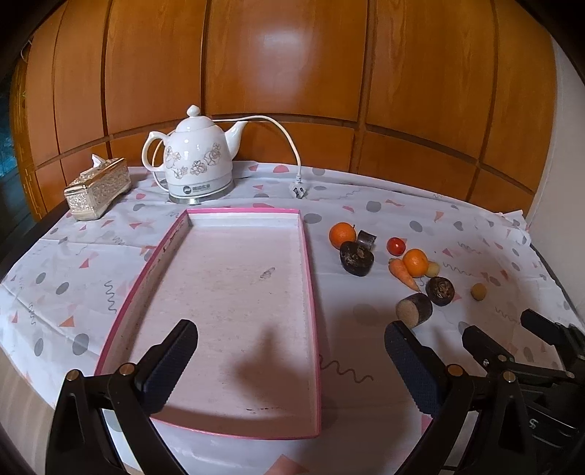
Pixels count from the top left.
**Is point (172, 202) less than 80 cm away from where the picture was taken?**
Yes

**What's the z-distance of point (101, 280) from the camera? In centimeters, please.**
It's about 23.6 cm away.

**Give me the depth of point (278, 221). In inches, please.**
Estimated at 13.5 in.

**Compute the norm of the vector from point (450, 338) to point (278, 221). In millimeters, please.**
Best guess: 290 mm.

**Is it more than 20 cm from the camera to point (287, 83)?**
Yes

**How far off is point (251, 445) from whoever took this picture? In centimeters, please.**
12.1 cm.

